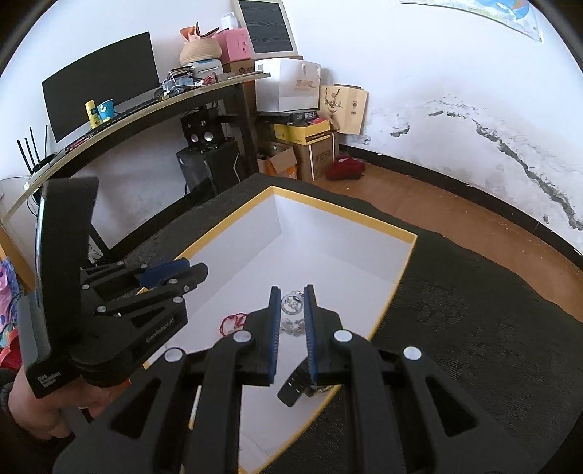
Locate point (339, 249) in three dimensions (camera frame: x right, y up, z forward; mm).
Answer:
(75, -17, 353)

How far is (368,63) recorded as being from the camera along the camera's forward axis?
3.520 feet

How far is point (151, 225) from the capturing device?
4.049 ft

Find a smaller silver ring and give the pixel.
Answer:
(292, 303)

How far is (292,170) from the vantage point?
4.298 ft

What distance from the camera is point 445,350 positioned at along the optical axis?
228mm

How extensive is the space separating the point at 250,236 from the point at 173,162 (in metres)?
1.132

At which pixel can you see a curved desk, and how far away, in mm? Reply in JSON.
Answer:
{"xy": [146, 109], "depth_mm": 507}

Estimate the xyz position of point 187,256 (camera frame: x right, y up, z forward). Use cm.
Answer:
(-14.3, -2.3, 28.0)

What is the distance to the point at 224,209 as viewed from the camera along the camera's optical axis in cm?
53.0

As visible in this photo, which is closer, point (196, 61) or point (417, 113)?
point (196, 61)

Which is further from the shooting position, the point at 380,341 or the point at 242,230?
the point at 242,230

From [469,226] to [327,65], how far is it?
144.9 centimetres

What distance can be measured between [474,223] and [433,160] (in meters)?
0.498

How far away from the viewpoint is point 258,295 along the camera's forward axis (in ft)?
1.114

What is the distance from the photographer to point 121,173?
952 millimetres

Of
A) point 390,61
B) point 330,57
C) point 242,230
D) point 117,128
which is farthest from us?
point 330,57

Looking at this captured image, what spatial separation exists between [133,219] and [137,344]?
1.398 m

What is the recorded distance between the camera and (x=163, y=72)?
0.768 m
